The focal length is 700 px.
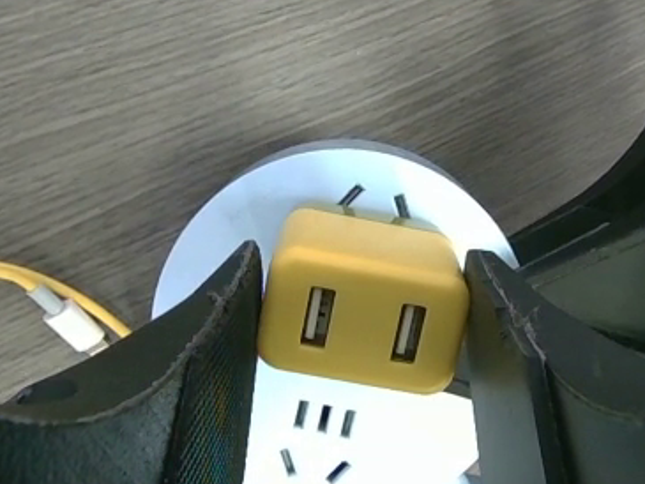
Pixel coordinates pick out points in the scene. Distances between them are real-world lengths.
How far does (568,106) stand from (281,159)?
139mm

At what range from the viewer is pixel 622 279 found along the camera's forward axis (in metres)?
0.165

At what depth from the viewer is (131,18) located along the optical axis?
0.652ft

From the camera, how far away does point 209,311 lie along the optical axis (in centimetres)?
10.9

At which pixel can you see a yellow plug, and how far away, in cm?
(359, 301), 13.5 cm

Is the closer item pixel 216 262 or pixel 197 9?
pixel 216 262

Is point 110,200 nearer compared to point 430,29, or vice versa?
point 110,200

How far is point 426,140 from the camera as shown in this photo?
238 mm

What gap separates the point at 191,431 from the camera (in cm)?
9.2

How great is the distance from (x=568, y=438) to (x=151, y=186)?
6.19 inches

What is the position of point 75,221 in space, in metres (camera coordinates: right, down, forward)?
(-0.068, -0.006, 0.200)

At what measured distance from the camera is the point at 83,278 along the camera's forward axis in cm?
20.3

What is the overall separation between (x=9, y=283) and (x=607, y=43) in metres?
0.228

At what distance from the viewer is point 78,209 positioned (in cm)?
20.0

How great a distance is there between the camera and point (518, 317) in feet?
0.342

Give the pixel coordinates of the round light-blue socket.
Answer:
[212,262]

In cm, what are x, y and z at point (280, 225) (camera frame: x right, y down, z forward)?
(-1.0, -0.4, 17.9)

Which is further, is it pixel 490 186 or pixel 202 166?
pixel 490 186

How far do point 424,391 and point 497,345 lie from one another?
33mm
